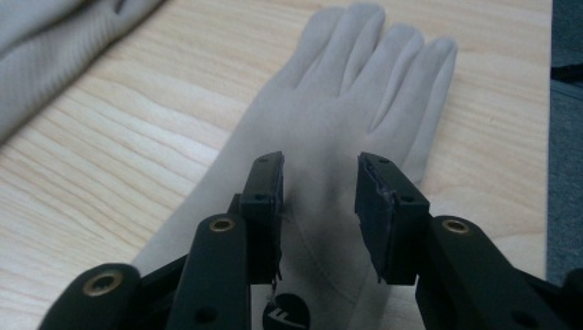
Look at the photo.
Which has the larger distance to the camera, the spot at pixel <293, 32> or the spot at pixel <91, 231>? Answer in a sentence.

Between the spot at pixel <293, 32> and the spot at pixel <91, 231>, the one lying at greater depth is the spot at pixel <293, 32>.

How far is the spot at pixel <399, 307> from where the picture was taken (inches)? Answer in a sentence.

The estimated depth of the spot at pixel <399, 307> from the camera is 4.0 inches.

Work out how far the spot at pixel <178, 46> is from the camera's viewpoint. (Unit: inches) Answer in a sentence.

The spot at pixel <178, 46> appears at a camera distance of 7.0 inches.

